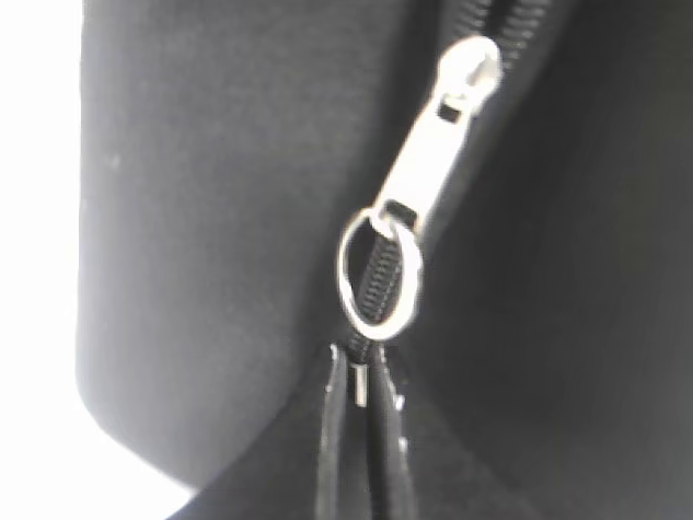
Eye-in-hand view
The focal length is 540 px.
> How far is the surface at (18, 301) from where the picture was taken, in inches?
6.9 inches.
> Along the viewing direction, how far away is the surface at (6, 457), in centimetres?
14.1 centimetres.
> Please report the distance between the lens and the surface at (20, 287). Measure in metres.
0.181 metres.
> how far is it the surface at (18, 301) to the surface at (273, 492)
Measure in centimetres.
14.7 centimetres.
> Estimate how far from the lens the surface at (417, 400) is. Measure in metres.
0.093 metres.
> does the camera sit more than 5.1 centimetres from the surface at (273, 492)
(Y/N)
Y.
